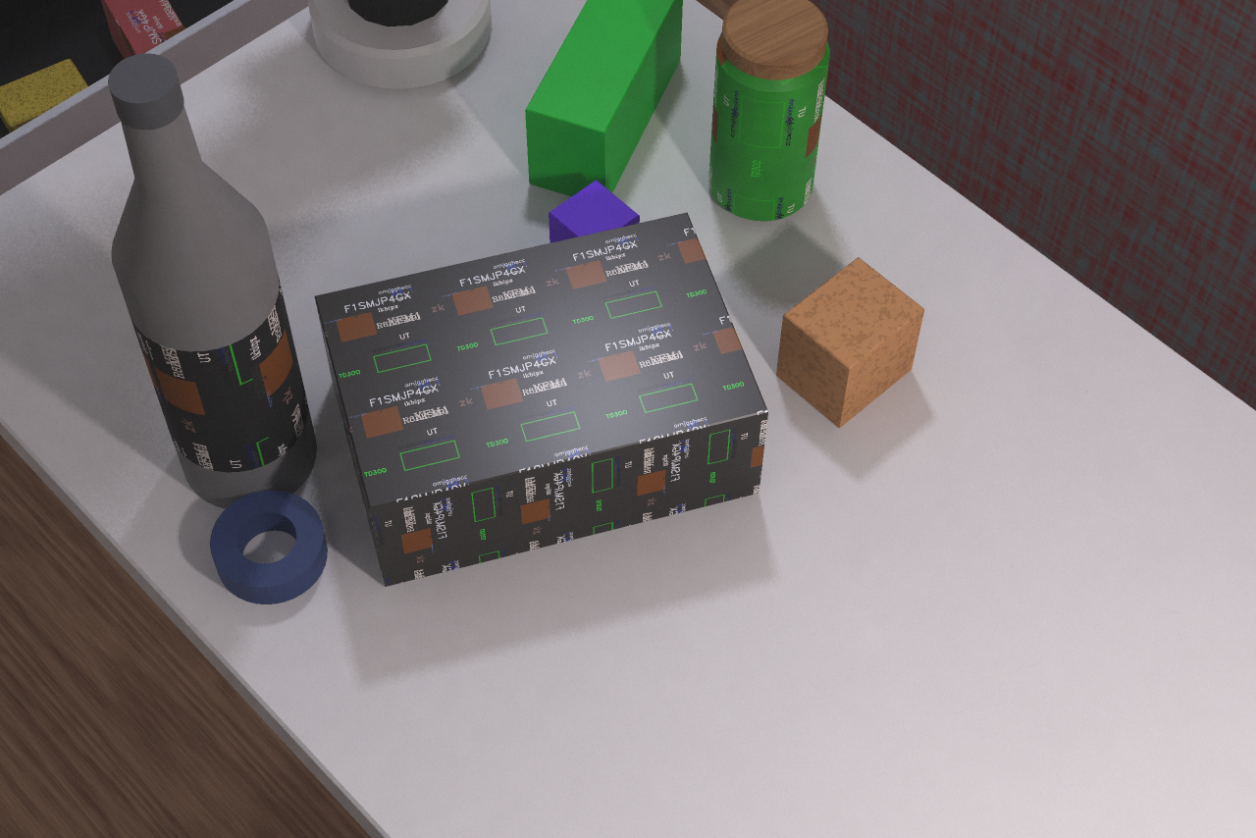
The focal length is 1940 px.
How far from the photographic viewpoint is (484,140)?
1.234m

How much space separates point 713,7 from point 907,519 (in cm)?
153.8

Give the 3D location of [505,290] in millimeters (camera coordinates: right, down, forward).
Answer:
(-67, -70, 1063)

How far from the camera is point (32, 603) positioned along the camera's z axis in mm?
2006

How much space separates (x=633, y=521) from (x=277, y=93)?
39.8cm

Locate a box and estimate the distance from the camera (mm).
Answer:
(542, 396), 1023 mm

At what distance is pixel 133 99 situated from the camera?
844 millimetres

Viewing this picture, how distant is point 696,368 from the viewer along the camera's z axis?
1034 mm

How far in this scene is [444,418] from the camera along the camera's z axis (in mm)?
1015

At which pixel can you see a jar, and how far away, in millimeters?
(767, 107), 1107 millimeters

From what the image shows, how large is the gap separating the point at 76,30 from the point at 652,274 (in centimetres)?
137.6

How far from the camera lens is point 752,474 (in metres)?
1.067

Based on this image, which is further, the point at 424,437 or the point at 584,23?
the point at 584,23

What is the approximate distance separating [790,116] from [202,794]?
1.070 m

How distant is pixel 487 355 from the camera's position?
103.8 centimetres

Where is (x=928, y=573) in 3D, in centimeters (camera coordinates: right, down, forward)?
(16.4, 8.4, 105.9)

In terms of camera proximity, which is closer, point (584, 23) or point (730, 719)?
point (730, 719)

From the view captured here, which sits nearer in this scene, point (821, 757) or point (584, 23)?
point (821, 757)

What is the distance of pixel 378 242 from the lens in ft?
3.894
